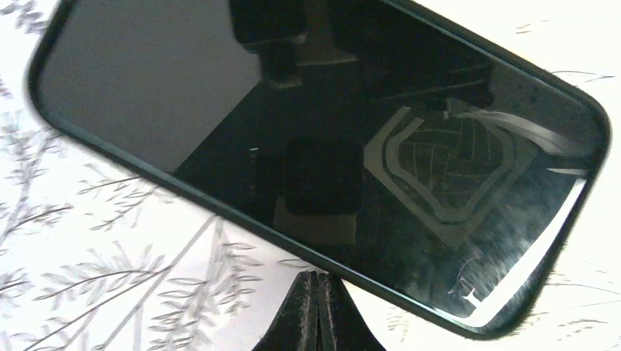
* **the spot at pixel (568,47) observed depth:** 9.7 centimetres
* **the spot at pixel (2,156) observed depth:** 9.6 centimetres
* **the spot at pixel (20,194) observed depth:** 9.7 centimetres
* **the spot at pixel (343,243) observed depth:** 9.7 centimetres
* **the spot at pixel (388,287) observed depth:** 9.7 centimetres
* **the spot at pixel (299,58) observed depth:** 9.6 centimetres
